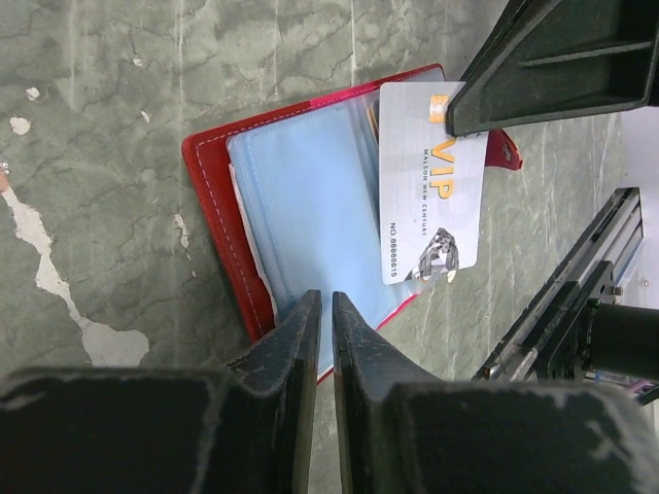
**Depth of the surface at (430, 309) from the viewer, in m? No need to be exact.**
Roughly 0.22 m from the viewpoint.

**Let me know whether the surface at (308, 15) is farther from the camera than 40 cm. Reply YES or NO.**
NO

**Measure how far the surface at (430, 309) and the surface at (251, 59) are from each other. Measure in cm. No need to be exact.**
It's about 15 cm.

